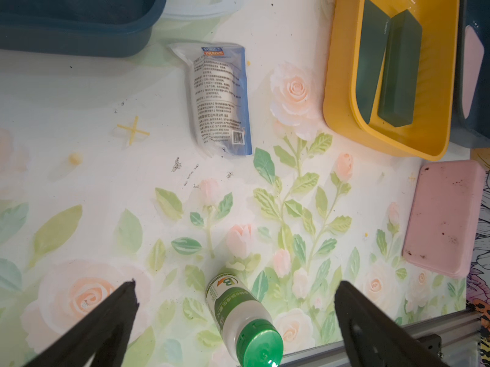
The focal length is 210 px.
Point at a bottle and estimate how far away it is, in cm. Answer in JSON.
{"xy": [251, 338], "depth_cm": 17.3}
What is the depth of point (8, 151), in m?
0.194
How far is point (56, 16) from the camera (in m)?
0.206
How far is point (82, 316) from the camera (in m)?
0.213
